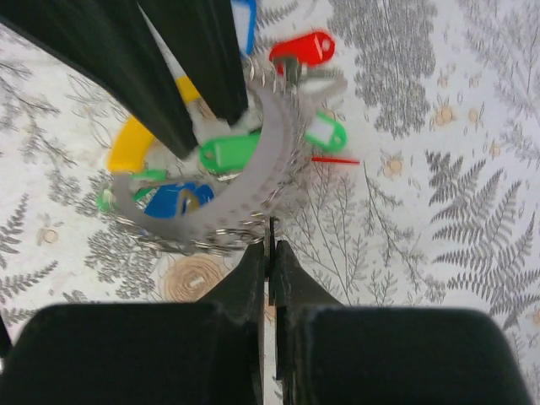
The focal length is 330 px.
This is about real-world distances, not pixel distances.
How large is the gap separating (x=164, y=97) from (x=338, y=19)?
0.674ft

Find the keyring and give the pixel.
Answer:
(272,169)

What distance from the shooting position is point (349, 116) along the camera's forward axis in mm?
232

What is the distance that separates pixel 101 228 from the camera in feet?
0.654

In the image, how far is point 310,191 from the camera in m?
0.227

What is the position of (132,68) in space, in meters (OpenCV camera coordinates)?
(-0.028, -0.028, 0.066)

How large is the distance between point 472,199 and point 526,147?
2.67 inches

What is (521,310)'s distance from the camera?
0.262m

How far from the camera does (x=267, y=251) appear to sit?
0.412 feet

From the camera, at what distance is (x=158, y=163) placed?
0.675ft

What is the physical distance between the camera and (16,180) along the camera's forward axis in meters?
0.190

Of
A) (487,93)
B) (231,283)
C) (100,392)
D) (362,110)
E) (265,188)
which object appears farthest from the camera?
(487,93)

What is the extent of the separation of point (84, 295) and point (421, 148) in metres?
0.248

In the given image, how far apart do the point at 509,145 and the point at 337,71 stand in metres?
0.154

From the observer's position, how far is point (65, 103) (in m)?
0.196

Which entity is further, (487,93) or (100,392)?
(487,93)

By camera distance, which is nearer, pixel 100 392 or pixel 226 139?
pixel 100 392

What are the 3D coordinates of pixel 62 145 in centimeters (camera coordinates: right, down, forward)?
(-12.5, -3.6, 19.5)
